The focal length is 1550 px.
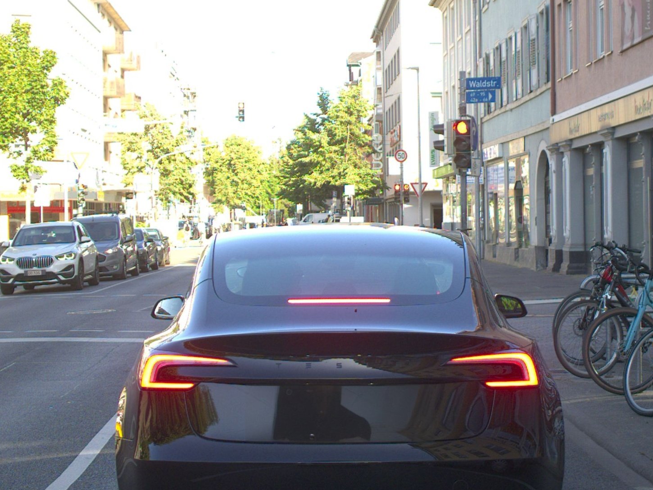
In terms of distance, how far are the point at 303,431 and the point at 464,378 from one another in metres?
0.63

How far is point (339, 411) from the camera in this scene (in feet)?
18.8

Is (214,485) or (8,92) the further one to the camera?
(8,92)

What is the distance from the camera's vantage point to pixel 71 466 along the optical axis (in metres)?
9.42

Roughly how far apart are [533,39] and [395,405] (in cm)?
4052

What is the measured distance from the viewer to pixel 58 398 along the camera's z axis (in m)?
13.1

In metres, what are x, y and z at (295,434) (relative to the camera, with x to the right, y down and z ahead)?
(-0.12, 0.69, 5.71)

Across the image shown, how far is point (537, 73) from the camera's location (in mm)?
44968

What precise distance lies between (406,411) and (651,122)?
988 inches

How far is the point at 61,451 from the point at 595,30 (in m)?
27.4

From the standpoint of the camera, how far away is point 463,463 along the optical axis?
5.72 metres

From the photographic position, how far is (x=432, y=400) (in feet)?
19.1

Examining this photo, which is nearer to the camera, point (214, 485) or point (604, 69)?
point (214, 485)

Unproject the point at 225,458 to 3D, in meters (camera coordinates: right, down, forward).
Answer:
(-0.38, 0.79, 5.74)

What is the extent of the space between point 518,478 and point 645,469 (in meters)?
3.58

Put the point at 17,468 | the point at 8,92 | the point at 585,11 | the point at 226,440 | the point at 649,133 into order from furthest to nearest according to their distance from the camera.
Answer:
the point at 8,92 > the point at 585,11 > the point at 649,133 > the point at 17,468 > the point at 226,440

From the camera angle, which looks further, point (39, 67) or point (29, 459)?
point (39, 67)

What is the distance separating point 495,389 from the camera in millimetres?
5813

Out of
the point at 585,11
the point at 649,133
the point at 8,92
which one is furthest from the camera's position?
the point at 8,92

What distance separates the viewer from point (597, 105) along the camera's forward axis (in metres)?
34.9

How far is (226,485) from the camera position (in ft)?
18.7

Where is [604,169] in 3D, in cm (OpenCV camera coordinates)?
(658, -177, 3654)

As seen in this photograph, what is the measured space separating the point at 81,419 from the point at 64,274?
23.1 metres
